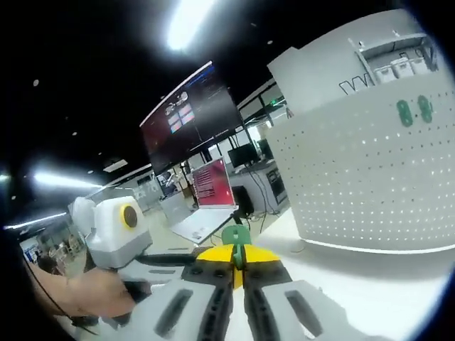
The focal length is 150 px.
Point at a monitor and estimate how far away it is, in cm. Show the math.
Position in the image: (245, 154)
Opposite edges: (240, 147), (246, 163)
Span in pixels = √((246 − 240)² + (163 − 147)²) = 17 px
True span ≈ 35.3 cm
Distance = focal length × true span ÷ span in pixels = 150 × 35.3 ÷ 17 = 311.5 cm
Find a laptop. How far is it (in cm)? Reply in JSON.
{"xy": [210, 179], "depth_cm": 77.6}
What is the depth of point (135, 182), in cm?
520.8
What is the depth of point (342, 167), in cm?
25.6
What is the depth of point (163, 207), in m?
3.818
